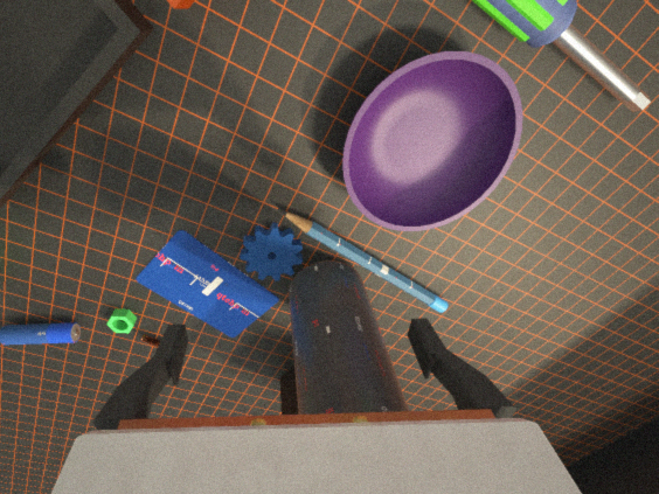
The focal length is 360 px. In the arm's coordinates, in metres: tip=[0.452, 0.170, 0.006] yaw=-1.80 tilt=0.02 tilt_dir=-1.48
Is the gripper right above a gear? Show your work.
Gear: pixel (269, 244)
Spot straight below the gripper: (289, 247)
Error right in the picture ~ -0.013 m
Error up in the picture ~ 0.002 m
Picture right, in the arm's axes = (cos(yaw), sin(yaw)) = (cos(-1.80), sin(-1.80)) = (-0.227, -0.974)
Picture up, in the arm's axes = (-sin(yaw), cos(yaw)) = (0.974, -0.227)
Move = error right * picture right + error up * picture up = -0.013 * (-0.227, -0.974) + 0.002 * (0.974, -0.227) = (0.005, 0.012) m
Goal = tip + move = (0.452, 0.170) + (0.005, 0.012) = (0.457, 0.182) m
Distance to move = sqrt(0.005**2 + 0.012**2) = 0.013 m
Lined up (within 0.02 m)? 0.013 < 0.02, so yes
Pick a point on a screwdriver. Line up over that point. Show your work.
Screwdriver: pixel (557, 28)
Spot straight below the gripper: (289, 247)
Error right in the picture ~ 0.112 m
Error up in the picture ~ 0.114 m
Picture right, in the arm's axes = (cos(yaw), sin(yaw)) = (cos(-1.80), sin(-1.80)) = (-0.227, -0.974)
Picture up, in the arm's axes = (-sin(yaw), cos(yaw)) = (0.974, -0.227)
Move = error right * picture right + error up * picture up = 0.112 * (-0.227, -0.974) + 0.114 * (0.974, -0.227) = (0.086, -0.135) m
Goal = tip + move = (0.452, 0.170) + (0.086, -0.135) = (0.538, 0.035) m
Distance to move = sqrt(0.086**2 + (-0.135)**2) = 0.160 m
Lined up already (within 0.02 m)? 0.160 >= 0.02, so no
